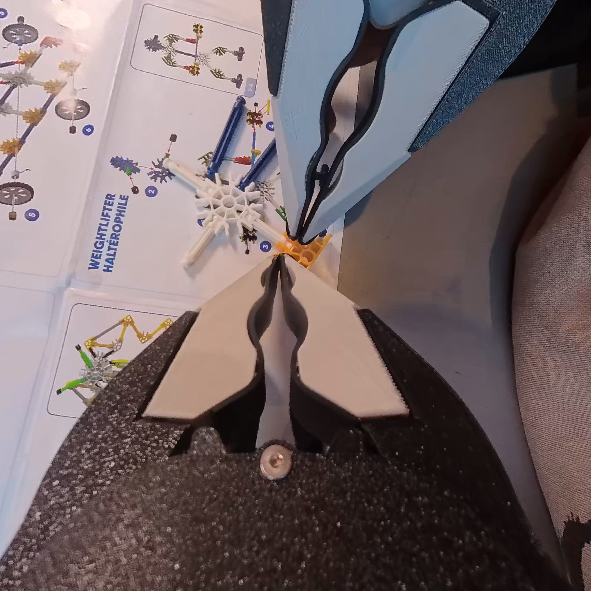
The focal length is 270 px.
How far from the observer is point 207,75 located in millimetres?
165

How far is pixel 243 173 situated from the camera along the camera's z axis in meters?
0.162

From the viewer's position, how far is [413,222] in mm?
176

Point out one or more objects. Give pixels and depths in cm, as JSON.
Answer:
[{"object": "orange fan-shaped connector", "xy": [306, 249], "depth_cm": 15.8}, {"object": "white snowflake connector", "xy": [228, 205], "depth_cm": 15.8}, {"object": "beige cushion", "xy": [566, 315], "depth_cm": 14.6}, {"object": "printed instruction sheet", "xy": [62, 173], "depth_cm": 14.5}]

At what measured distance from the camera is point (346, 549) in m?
0.043

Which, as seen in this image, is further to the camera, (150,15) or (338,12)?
(150,15)

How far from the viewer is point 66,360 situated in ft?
0.445

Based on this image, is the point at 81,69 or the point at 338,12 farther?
the point at 81,69

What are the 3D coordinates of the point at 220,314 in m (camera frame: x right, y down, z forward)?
(-0.026, 0.006, 0.094)

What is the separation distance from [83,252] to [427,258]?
19.9cm

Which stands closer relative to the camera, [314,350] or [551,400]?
[314,350]

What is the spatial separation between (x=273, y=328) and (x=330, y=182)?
0.081 m

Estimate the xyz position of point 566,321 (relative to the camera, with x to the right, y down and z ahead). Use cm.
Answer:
(13.7, 1.3, 14.6)

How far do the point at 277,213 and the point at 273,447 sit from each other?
0.131 m

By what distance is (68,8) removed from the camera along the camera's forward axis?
154 millimetres

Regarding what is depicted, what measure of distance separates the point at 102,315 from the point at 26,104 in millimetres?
128

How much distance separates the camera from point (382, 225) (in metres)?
0.172

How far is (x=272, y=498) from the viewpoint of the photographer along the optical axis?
49 mm
